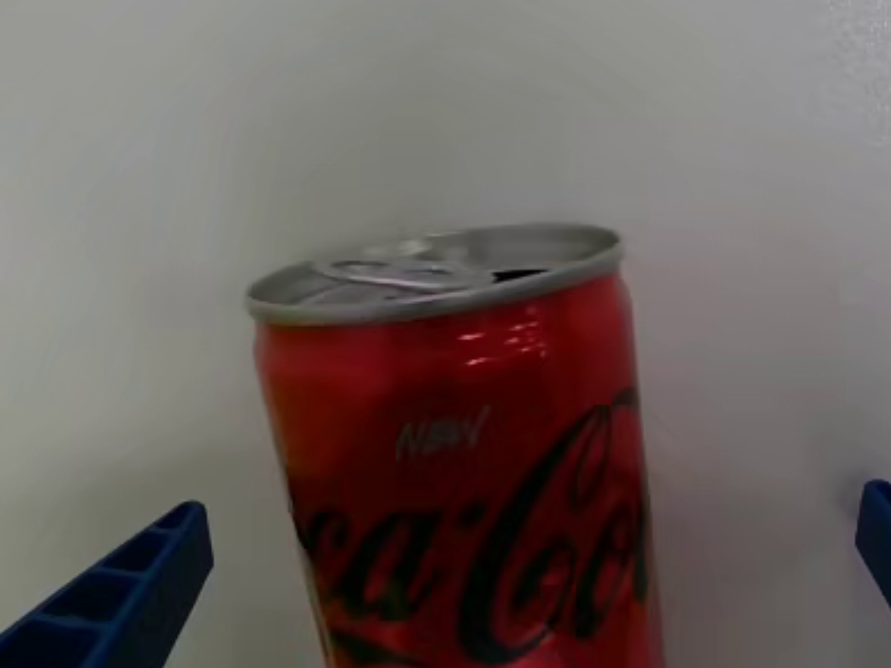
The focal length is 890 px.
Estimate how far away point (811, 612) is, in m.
0.15
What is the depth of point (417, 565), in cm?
10.5
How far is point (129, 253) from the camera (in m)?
0.17
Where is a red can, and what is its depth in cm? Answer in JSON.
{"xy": [484, 599], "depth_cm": 10.5}
